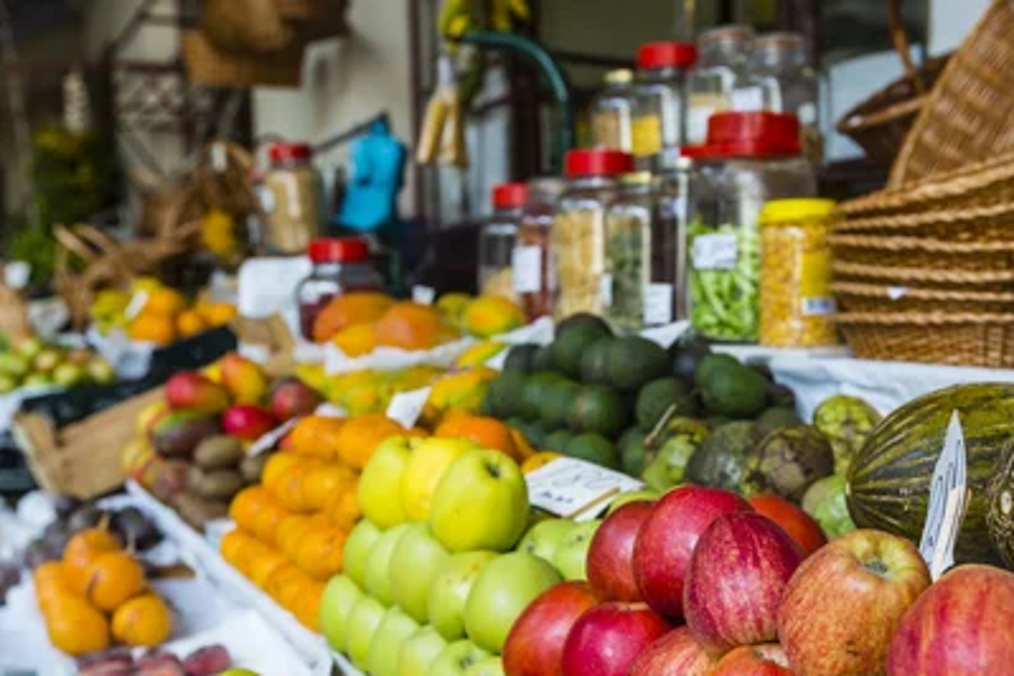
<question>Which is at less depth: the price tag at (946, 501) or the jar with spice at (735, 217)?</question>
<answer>The price tag is closer.</answer>
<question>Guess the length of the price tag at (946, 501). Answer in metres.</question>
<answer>I make the price tag at (946, 501) about 0.091 metres.</answer>
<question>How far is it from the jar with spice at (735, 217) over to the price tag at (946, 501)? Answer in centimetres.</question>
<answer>About 83.5 centimetres apart.</answer>
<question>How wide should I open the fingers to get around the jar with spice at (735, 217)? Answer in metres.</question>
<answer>I'd estimate 0.122 metres.</answer>
